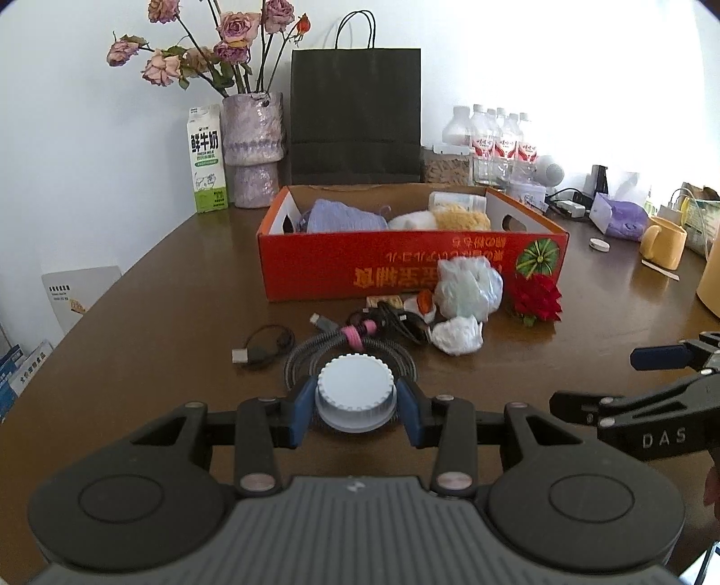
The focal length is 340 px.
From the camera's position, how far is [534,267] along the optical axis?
0.329 m

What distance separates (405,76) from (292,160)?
10.95 inches

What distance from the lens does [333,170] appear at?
2.054ft

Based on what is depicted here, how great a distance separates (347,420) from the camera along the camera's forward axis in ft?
0.467

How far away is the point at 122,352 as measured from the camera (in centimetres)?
26.0

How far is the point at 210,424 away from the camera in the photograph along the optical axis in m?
0.092

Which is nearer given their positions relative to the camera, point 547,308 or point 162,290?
point 547,308

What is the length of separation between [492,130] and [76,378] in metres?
0.852

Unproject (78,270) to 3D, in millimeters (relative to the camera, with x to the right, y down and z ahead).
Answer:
(-902, -102, 811)

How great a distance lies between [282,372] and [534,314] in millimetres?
231

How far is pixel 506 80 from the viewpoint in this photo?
2.013 feet

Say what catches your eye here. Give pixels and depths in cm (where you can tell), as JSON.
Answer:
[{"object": "white ridged jar lid", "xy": [357, 396], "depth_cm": 14.5}, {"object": "crumpled tissue", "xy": [457, 335], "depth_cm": 25.4}, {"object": "red cardboard box", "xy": [405, 266], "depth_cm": 31.6}, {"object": "small white disc", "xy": [600, 245], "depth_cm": 47.3}, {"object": "coiled grey cable", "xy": [387, 351]}, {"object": "milk carton", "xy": [206, 160], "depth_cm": 60.9}]

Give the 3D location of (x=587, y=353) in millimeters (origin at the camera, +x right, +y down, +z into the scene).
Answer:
(209, 47, 250)

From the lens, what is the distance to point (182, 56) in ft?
1.482

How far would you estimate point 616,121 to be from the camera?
0.634 meters

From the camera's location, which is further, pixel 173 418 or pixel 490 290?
pixel 490 290

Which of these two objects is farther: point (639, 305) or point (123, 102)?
point (123, 102)

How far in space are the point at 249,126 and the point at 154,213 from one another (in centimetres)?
39.3
